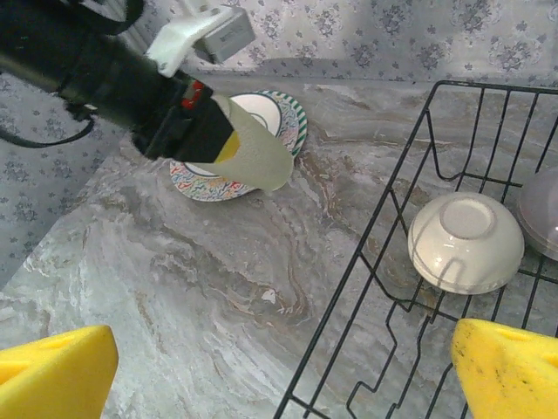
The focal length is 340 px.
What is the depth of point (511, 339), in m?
0.077
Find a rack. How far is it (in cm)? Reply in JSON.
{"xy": [489, 165], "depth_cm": 43.5}
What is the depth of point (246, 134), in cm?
33.8
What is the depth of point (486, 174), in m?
0.433
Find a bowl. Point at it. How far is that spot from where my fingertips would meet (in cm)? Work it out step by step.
Where the fingertips would meet: pixel (284, 339), depth ≈ 9.3 cm
Bowl: pixel (466, 246), depth ≈ 32.5 cm
Ahead = object depth − fingertip depth = 32.5 − 9.3 = 23.2 cm
Right of the fingertips ≈ 17.8 cm
Down from the fingertips ≈ 0.0 cm
Distance = √(ahead² + right² + down²) = √(23.2² + 17.8² + 0.0²) = 29.2 cm
